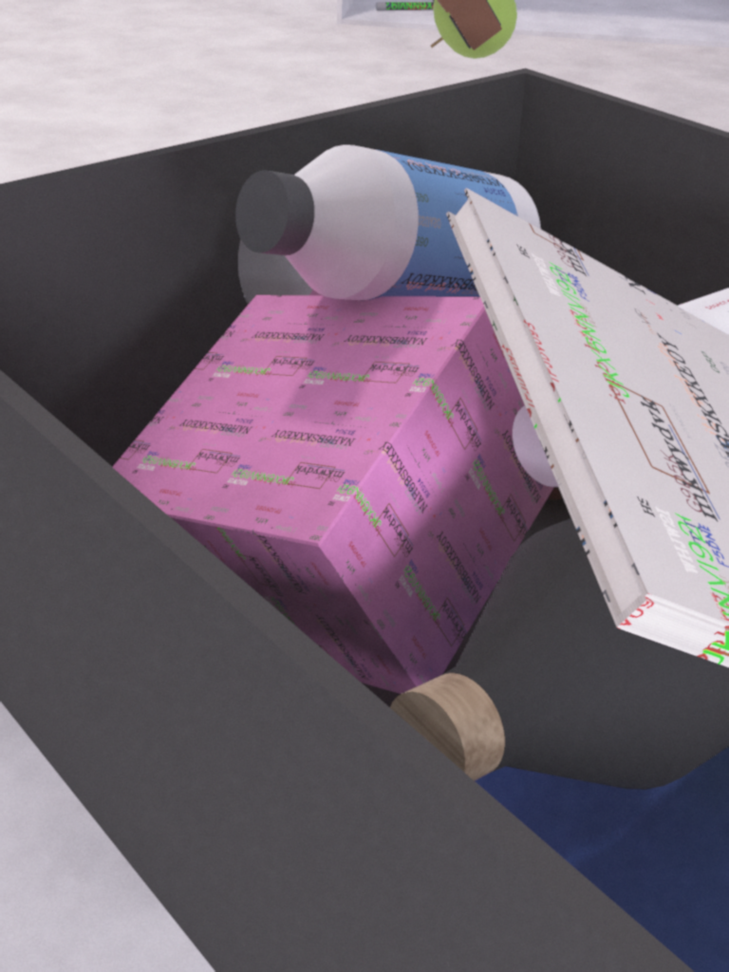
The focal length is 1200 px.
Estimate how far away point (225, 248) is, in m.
0.595
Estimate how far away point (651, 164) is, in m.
0.629
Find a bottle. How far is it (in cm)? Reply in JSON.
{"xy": [371, 222], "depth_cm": 45.0}
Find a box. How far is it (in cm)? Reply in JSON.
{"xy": [351, 471], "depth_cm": 40.9}
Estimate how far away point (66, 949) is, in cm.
39.9
